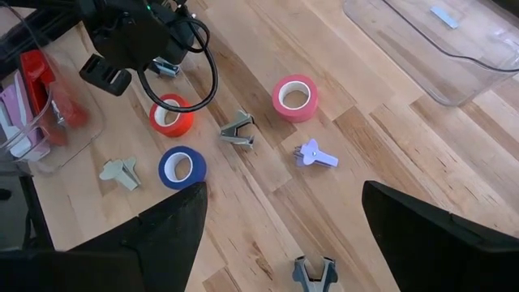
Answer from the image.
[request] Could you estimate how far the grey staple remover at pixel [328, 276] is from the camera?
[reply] 29.5 centimetres.
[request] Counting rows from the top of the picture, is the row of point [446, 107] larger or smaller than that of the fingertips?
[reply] Smaller.
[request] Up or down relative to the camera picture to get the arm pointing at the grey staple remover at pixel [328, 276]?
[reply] Down.
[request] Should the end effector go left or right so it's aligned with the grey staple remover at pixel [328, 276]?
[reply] Right.
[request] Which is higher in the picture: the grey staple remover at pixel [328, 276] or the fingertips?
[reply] The fingertips.
